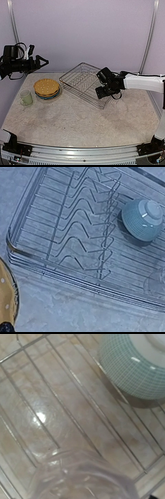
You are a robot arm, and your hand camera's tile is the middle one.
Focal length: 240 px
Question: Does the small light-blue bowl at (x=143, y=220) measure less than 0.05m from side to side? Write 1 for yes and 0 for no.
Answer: 0

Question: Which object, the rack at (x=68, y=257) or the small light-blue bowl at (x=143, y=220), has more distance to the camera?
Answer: The small light-blue bowl is further away.

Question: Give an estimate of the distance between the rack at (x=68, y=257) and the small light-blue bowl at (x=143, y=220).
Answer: About 7.3in, straight-line.

